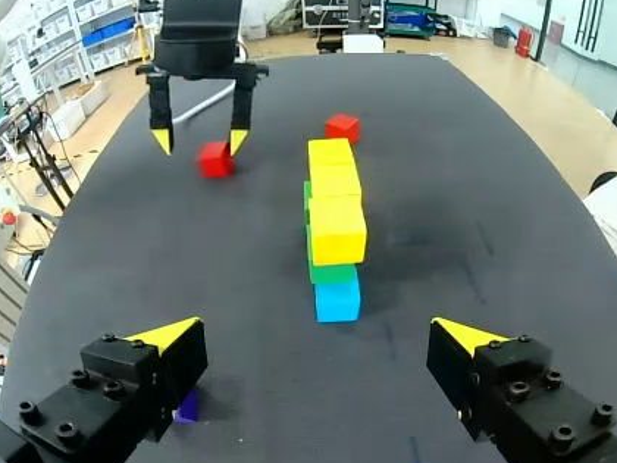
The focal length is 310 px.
From where the camera sits, does pixel (326, 46) lie nearer than pixel (265, 22)? Write 1 for yes and 0 for no.

1

I'm wondering how far pixel (331, 425) is from pixel (265, 22). (Unit: centimeters) Round it.

409 cm

How far away from the viewer does pixel (369, 194) sit, in centimeters? Round it.

About 31 cm from the camera.

Which is farther from the spot the photo was taken from, pixel (331, 425) or pixel (319, 71)?

It would be pixel (319, 71).

How far off is pixel (294, 36) from whoever took this picture, in centimeters? Round it.

The depth is 322 cm.

What's the spatial distance between pixel (319, 71) and pixel (243, 110), in centimeters? Round it.

Best guess: 31 cm.

